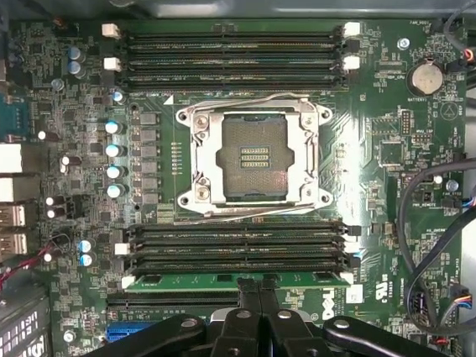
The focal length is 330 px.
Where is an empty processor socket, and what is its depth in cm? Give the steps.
Pixel: (255, 155)
Edge pixels: (190, 157), (317, 152)
Size in pixels = √((317 - 190)² + (157 - 152)²) = 127 px
Physical size ≈ 8.4 cm
Depth = focal length · physical size / size in pixels = 330 · 8.4 / 127 = 21.8 cm
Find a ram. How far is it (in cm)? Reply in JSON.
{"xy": [185, 279], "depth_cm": 21.5}
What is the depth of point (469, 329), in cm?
21.6
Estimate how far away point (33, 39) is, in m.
0.22
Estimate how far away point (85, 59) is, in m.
0.22
